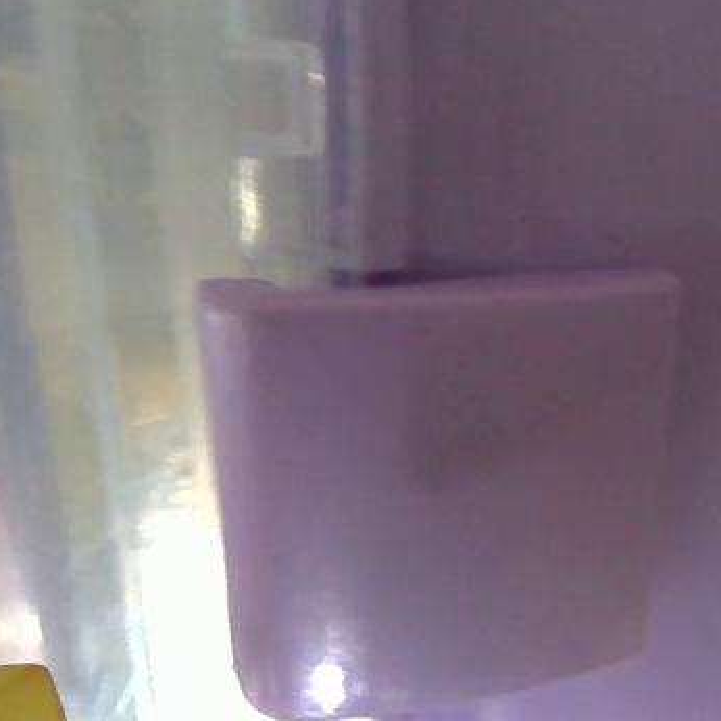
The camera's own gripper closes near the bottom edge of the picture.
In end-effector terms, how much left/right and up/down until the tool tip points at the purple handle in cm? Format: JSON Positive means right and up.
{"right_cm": 0.7, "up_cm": 3.0}
